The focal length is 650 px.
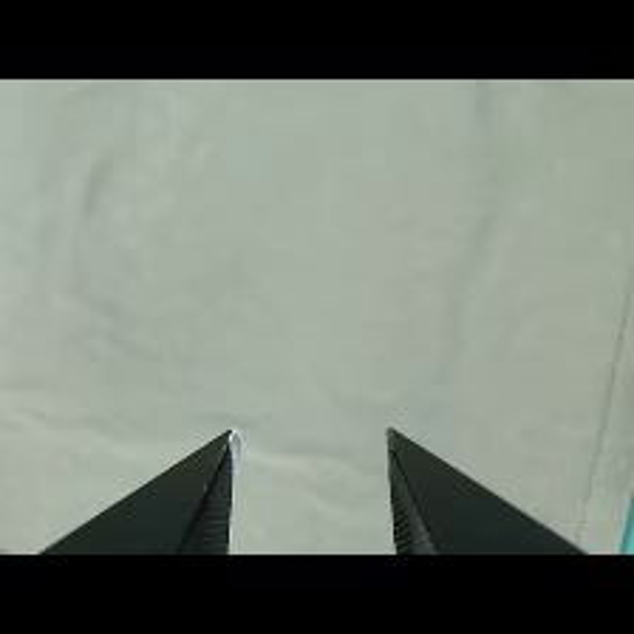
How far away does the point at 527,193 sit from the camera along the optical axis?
12.10 inches

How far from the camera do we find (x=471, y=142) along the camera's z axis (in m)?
0.31

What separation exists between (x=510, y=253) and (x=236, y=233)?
14.6 centimetres

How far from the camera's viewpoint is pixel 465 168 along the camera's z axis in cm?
31.6

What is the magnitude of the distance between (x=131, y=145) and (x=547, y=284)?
0.796ft

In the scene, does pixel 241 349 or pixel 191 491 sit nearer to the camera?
pixel 191 491

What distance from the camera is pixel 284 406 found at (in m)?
0.36

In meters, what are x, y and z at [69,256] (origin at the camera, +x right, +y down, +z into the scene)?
(-0.128, -0.060, 0.404)

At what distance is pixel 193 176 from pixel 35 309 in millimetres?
138

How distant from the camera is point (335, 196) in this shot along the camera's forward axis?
1.118 ft

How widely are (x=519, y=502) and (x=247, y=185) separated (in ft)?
0.72

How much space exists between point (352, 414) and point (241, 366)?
6.9cm

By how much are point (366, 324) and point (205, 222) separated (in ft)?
0.36

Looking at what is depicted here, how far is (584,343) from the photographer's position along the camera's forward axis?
0.30 metres

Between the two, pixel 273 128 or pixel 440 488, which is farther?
pixel 273 128

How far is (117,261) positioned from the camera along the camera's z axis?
392 mm

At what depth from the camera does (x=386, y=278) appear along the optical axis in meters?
0.34

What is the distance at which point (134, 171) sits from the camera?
38.2cm

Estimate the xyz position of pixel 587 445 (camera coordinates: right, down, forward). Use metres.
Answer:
(0.148, 0.045, 0.310)

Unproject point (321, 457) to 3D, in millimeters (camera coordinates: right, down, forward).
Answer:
(25, 58, 359)
